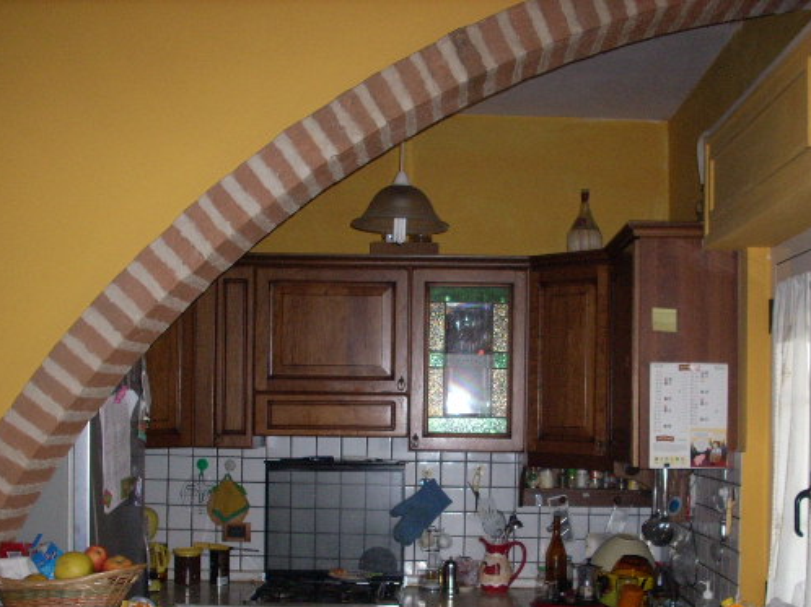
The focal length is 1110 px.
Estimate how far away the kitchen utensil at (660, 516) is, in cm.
415.4
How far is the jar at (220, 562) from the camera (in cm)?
452.7
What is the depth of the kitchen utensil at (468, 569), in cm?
448.3
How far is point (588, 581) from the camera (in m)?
4.197
